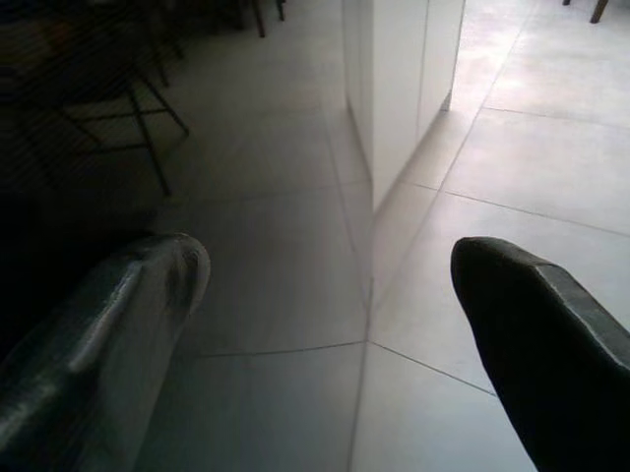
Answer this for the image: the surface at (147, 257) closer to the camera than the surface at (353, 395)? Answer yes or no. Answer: Yes.
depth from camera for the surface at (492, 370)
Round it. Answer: 3 inches.
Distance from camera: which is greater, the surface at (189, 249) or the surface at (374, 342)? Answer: The surface at (374, 342).
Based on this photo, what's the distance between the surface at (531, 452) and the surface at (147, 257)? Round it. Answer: 3 inches.
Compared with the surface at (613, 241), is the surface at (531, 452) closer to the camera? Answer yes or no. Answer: Yes.
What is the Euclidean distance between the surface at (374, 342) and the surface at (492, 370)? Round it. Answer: 34 inches.
